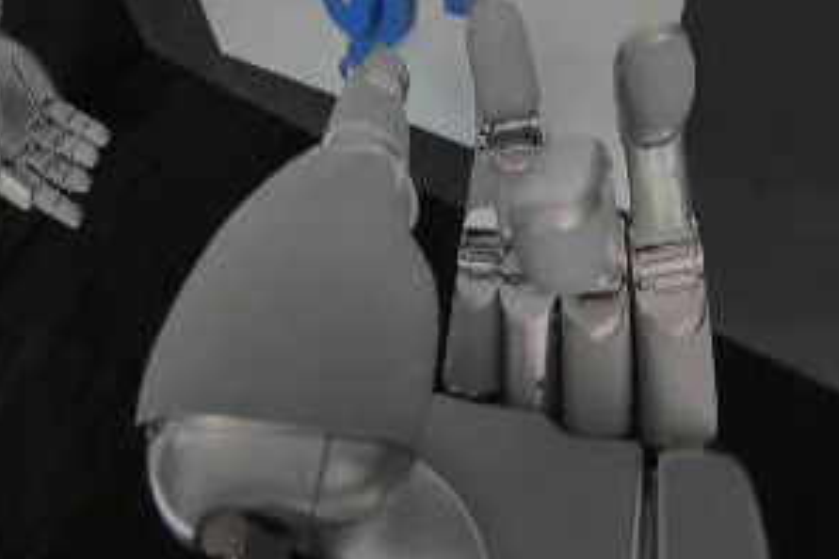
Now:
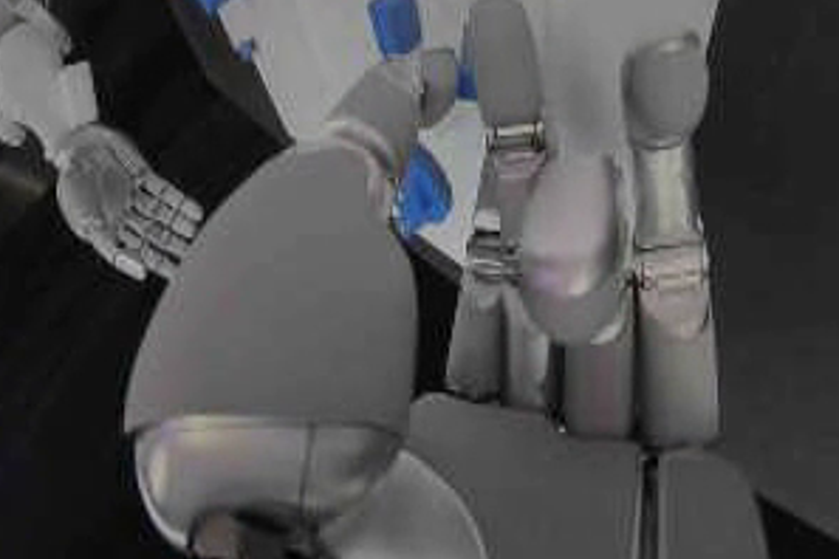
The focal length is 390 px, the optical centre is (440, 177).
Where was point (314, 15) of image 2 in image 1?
out of view
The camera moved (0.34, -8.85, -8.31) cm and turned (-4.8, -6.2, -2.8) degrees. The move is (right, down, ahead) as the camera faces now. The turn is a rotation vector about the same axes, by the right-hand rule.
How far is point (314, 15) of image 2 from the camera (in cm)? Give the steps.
Same point in image 1: out of view, so can't triangulate
Depth ~ 23.2 cm
